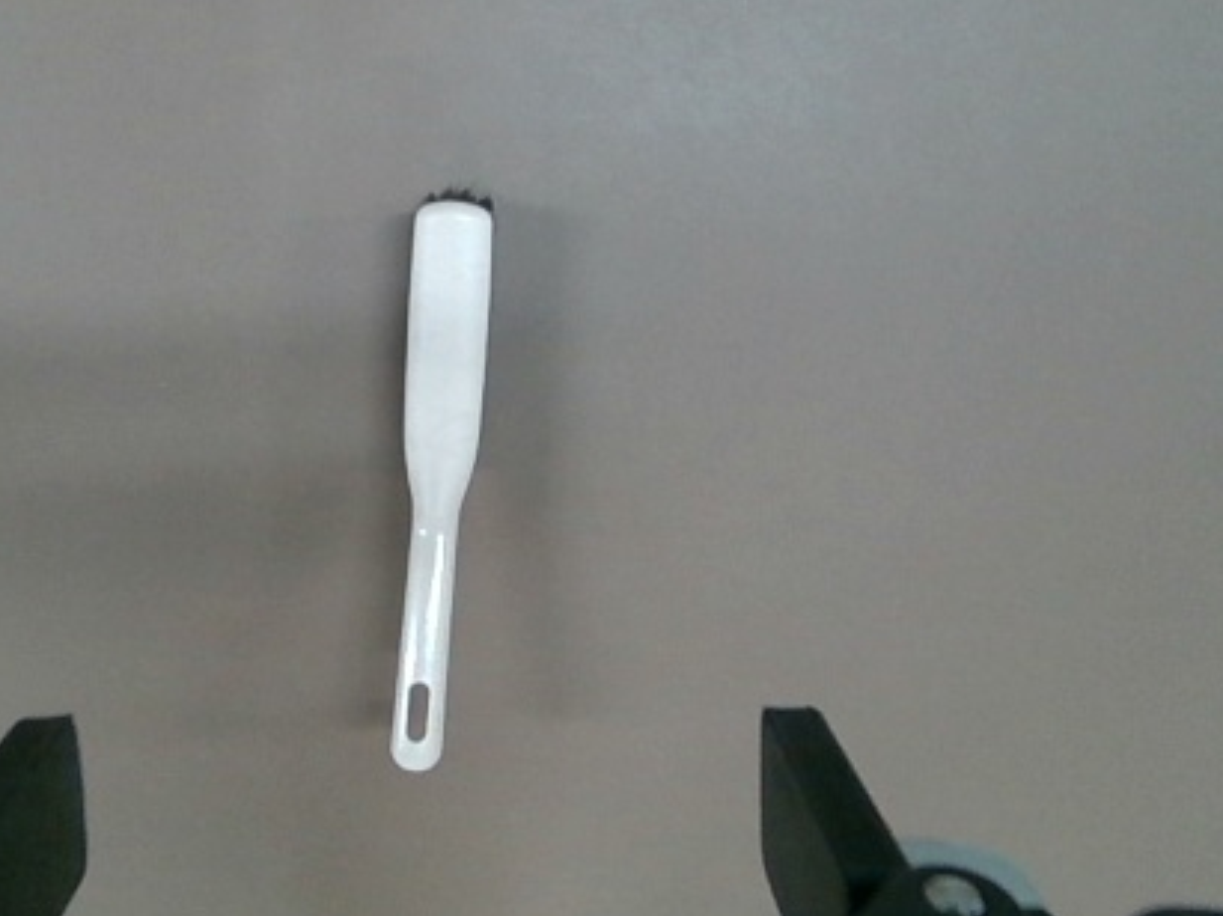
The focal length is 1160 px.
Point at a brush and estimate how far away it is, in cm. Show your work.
Pixel: (447, 385)
Edges: (425, 769), (454, 199)
Span in pixels = √((454 - 425)² + (769 - 199)²) = 571 px
Physical span ≈ 27.9 cm
Depth = focal length × physical span / span in pixels = 1160 × 27.9 / 571 = 56.7 cm
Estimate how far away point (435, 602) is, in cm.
56.8
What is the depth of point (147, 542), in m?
0.630
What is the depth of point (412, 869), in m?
0.649
